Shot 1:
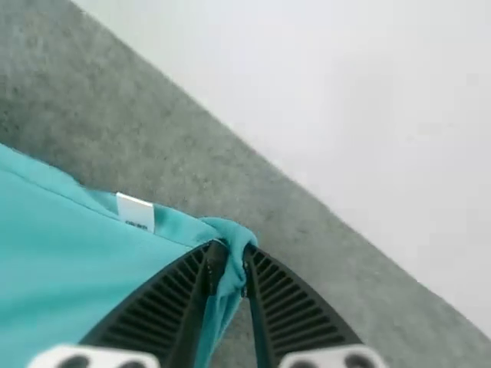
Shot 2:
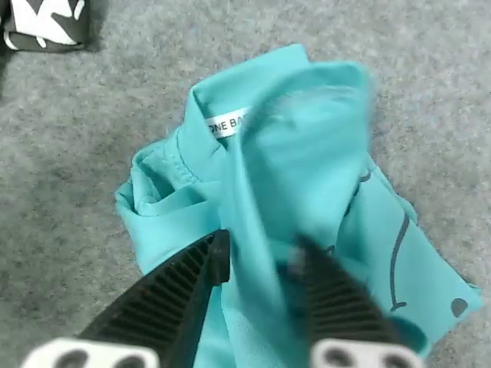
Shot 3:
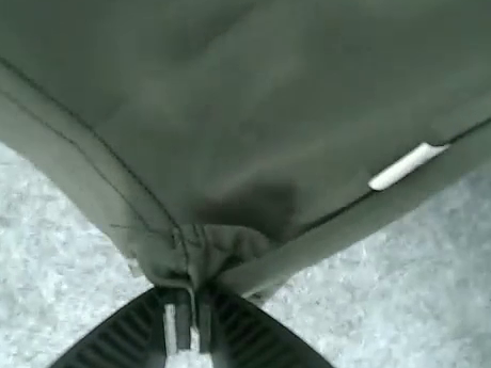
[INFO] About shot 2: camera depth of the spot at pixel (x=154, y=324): 8.5 cm
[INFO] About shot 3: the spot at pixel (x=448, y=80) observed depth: 15.4 cm
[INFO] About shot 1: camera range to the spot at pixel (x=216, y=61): 29.3 cm
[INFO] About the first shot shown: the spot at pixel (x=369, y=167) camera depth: 31.2 cm
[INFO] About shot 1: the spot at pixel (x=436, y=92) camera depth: 25.4 cm
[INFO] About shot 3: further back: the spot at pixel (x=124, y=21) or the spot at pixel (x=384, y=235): the spot at pixel (x=384, y=235)
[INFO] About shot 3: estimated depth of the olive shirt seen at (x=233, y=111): 14.8 cm
